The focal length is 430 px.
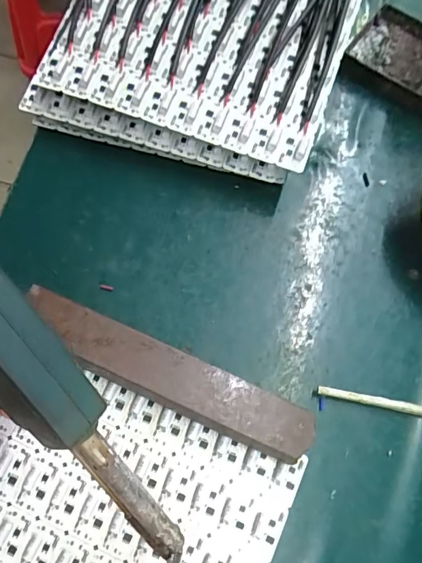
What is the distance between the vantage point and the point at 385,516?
0.26 metres

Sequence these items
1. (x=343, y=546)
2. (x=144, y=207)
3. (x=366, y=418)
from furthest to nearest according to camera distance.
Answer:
(x=144, y=207), (x=366, y=418), (x=343, y=546)

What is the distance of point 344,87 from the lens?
40.4 cm

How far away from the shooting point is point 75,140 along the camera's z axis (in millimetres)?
351

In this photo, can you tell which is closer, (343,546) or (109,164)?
(343,546)

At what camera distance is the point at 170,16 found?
35.0 centimetres

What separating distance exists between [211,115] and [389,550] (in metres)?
0.31

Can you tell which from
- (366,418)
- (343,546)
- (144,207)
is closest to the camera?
(343,546)

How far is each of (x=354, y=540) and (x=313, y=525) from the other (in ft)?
0.09

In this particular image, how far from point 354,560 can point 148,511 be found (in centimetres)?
14.6

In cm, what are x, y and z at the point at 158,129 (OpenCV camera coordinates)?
(-4.2, -10.1, 33.5)

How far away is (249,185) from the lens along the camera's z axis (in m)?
0.35

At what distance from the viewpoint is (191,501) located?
0.24 metres

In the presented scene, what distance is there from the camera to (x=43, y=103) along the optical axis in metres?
0.34

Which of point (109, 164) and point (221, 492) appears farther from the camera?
point (109, 164)

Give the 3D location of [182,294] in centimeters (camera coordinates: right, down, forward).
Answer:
(-2.3, 1.5, 30.8)

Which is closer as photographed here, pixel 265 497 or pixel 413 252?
pixel 265 497

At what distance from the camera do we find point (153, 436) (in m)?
0.26

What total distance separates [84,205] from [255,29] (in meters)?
0.18

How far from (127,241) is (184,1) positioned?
0.18 metres

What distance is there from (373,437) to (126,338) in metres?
0.17

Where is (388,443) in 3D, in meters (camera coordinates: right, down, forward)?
(0.111, 0.110, 0.279)

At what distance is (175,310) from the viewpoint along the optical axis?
0.30m
